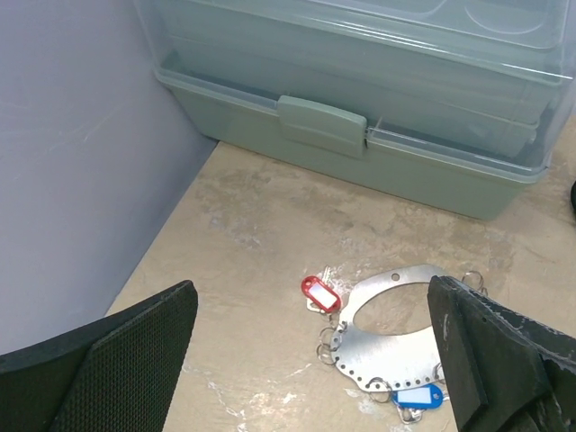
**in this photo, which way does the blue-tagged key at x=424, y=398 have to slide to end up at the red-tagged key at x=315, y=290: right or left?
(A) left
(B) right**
A

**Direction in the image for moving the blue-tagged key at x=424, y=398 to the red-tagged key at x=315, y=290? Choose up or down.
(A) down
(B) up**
B

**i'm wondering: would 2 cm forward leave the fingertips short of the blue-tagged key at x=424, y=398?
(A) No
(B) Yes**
B

